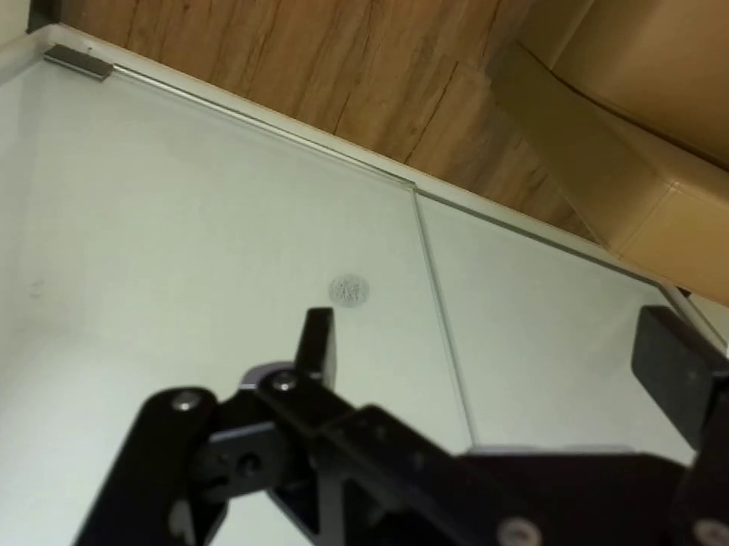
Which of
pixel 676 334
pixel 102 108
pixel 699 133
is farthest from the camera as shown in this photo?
pixel 102 108

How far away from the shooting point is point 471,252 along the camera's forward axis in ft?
3.861

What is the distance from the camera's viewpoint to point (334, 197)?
3.642ft

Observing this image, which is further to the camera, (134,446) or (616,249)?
(616,249)

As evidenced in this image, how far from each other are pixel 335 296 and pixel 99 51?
68.7cm

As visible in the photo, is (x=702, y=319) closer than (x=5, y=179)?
No

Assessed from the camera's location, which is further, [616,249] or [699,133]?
[699,133]

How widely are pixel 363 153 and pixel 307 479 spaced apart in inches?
45.77

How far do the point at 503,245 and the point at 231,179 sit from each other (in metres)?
0.623

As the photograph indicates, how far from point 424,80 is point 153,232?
0.639 metres

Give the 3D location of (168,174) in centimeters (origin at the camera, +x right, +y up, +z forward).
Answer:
(-32.2, 16.3, 93.1)

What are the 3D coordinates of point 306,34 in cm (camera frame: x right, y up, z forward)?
(-11.2, 46.3, 108.6)

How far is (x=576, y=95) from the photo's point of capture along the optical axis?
0.757m

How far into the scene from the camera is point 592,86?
2.407 feet

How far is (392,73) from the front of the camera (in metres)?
1.135

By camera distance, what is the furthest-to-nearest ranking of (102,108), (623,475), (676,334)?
(102,108), (676,334), (623,475)

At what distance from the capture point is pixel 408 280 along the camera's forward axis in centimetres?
99.5

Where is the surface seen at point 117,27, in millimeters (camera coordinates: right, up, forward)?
(-467, 465, 1073)

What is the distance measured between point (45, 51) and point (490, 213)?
0.960 m

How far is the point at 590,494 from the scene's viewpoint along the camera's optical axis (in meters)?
0.086

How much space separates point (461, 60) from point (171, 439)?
114.4 centimetres

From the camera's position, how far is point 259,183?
40.56 inches

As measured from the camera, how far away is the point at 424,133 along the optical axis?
120.9 centimetres
